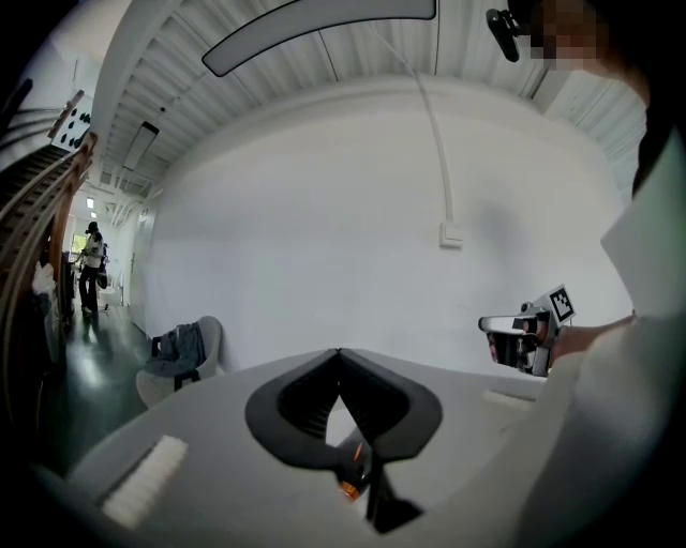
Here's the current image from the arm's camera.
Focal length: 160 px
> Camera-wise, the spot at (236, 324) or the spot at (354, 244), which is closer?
spot at (354, 244)
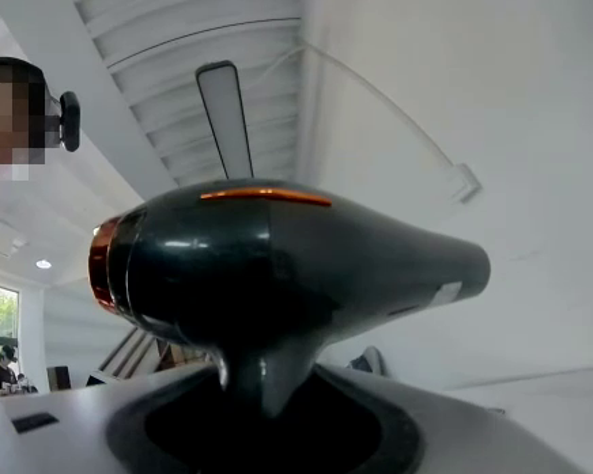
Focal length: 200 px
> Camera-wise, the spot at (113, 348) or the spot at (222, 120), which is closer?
spot at (222, 120)
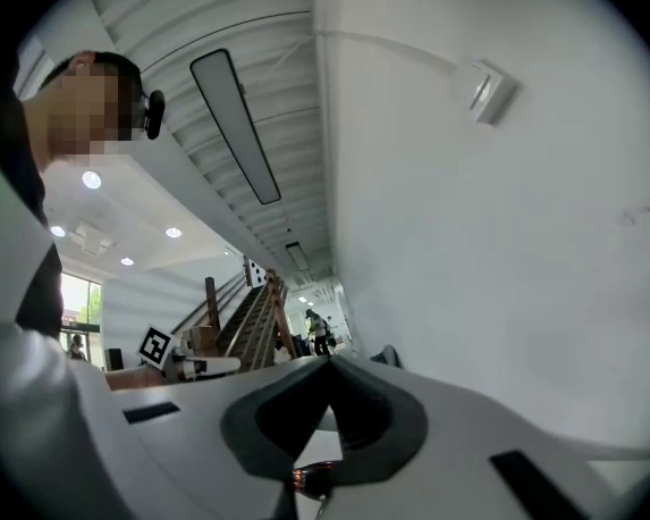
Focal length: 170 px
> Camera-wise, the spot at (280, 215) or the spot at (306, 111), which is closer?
spot at (306, 111)
